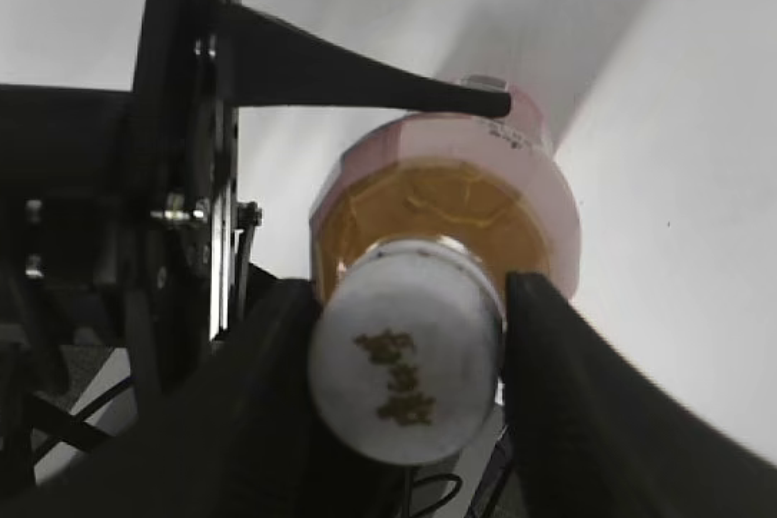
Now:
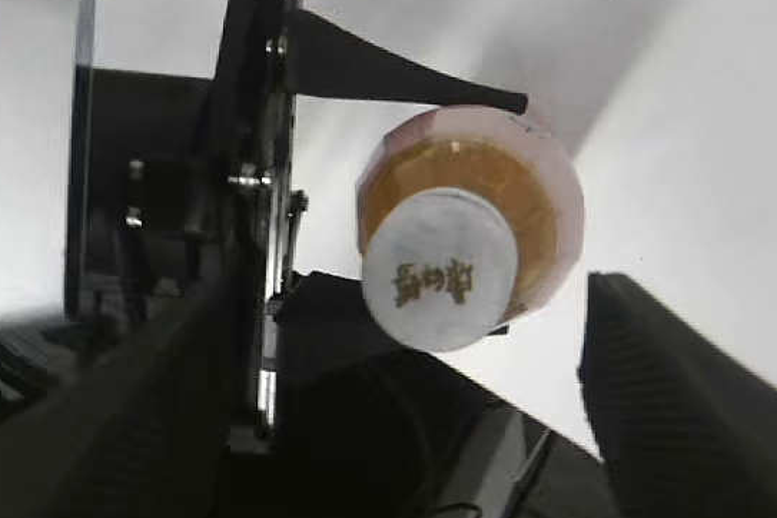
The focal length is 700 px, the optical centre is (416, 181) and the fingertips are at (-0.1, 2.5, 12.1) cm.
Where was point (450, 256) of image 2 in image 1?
[413, 362]
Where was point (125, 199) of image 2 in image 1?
[23, 245]
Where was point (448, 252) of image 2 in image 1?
[410, 355]
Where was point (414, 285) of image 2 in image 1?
[370, 394]
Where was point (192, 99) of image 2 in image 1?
[105, 118]
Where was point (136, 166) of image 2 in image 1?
[34, 207]
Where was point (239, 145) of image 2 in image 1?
[168, 165]
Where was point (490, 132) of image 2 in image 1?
[468, 154]
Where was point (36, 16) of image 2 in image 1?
out of view
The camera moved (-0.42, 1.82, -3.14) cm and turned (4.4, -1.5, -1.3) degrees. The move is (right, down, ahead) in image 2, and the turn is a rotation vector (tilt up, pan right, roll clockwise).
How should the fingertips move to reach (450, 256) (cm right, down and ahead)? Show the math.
Same point in image 1: (413, 362)
Lens distortion: small
With the camera's turn undone = (413, 362) rotated by (-4.4, 1.5, 1.3) degrees = (427, 421)
Disparity in y = 421 - 256 = 165 px
Pixels from centre = 421 - 181 = 240 px
Depth = (focal length * move down - pixels from centre * move ahead) / disparity = (700 * 1.82 - 240 * (-3.14)) / 165 = (1274 - (-753.6)) / 165 = 2027.6 / 165 = 12.3 cm
Right of the camera = (x - centre x) * depth / focal length = (450 - 416) * 12.3 / 700 = 0.6 cm
Down from the camera = (y - centre y) * depth / focal length = (256 - 181) * 12.3 / 700 = 1.3 cm
From the fingertips = (right, down, depth) - fingertips = (0.6, 1.3, 12.3) - (-0.1, 2.5, 12.1) = (0.7, -1.2, 0.2) cm
Would the fingertips close on that exact spot? maybe
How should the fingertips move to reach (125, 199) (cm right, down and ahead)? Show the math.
Same point in image 1: (23, 245)
Lens distortion: small
With the camera's turn undone = (23, 245) rotated by (-4.4, 1.5, 1.3) degrees = (41, 290)
Disparity in y = 290 - 199 = 91 px
Pixels from centre = 290 - 181 = 109 px
Depth = (focal length * move down - pixels from centre * move ahead) / disparity = (700 * 1.82 - 109 * (-3.14)) / 91 = (1274 - (-342.26)) / 91 = 1616.26 / 91 = 17.8 cm
Right of the camera = (x - centre x) * depth / focal length = (125 - 416) * 17.8 / 700 = -7.4 cm
Down from the camera = (y - centre y) * depth / focal length = (199 - 181) * 17.8 / 700 = 0.5 cm
From the fingertips = (right, down, depth) - fingertips = (-7.4, 0.5, 17.8) - (-0.1, 2.5, 12.1) = (-7.3, -2.0, 5.7) cm
Would the fingertips close on that exact spot? no
